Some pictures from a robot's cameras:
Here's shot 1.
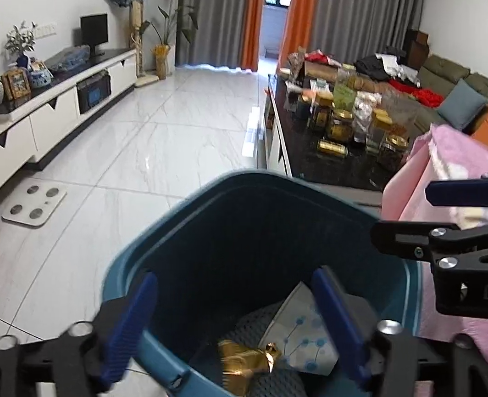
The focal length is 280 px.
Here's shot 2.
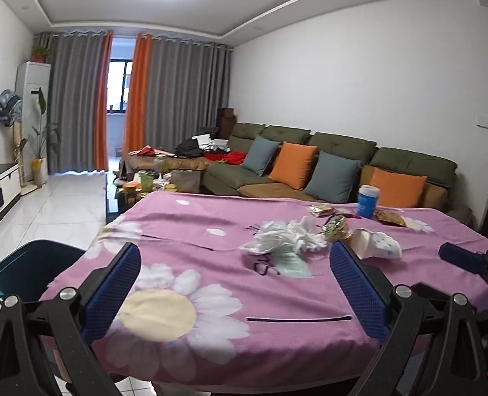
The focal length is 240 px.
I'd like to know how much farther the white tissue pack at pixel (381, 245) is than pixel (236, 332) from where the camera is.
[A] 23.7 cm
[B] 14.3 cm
[B]

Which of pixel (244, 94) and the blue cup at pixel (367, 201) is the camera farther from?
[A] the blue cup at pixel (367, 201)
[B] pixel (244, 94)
[B]

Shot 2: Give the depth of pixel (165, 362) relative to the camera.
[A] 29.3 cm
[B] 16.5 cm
[B]

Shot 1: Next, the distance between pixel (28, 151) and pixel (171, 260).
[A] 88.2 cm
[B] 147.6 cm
[B]

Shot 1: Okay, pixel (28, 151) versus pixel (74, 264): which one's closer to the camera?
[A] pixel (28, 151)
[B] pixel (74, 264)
[B]

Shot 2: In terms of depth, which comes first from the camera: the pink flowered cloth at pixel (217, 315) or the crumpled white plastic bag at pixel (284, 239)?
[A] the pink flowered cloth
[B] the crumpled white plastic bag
[A]

